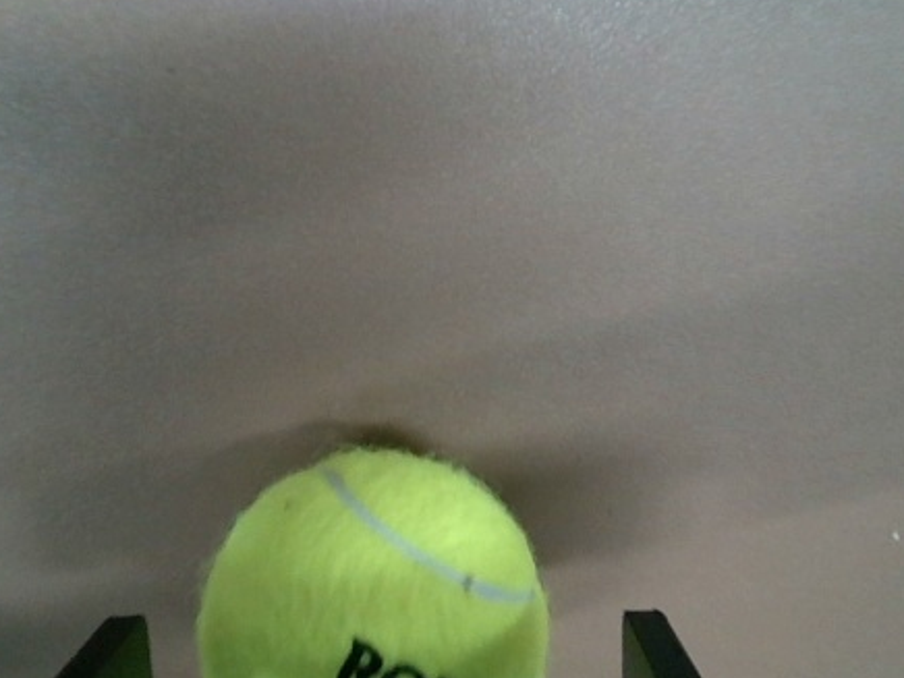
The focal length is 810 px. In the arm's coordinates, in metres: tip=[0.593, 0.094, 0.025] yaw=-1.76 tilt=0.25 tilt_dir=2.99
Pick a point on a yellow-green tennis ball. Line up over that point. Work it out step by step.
Yellow-green tennis ball: at (374, 629)
Going straight down, the gripper lands at: (387, 629)
Error right in the picture ≈ -0.001 m
Error up in the picture ≈ 0.022 m
Picture right, in the arm's axes = (cos(yaw), sin(yaw)) = (cos(-1.76), sin(-1.76)) = (-0.188, -0.982)
Picture up, in the arm's axes = (-sin(yaw), cos(yaw)) = (0.982, -0.188)
Move = error right · picture right + error up · picture up = -0.001 · (-0.188, -0.982) + 0.022 · (0.982, -0.188) = (0.022, -0.003) m
Target = tip + move = (0.593, 0.094) + (0.022, -0.003) = (0.615, 0.091) m
Distance to move = √(0.022² + (-0.003)²) = 0.022 m
Lined up before moving (within 0.02 m)? 0.022 ≥ 0.02, so no
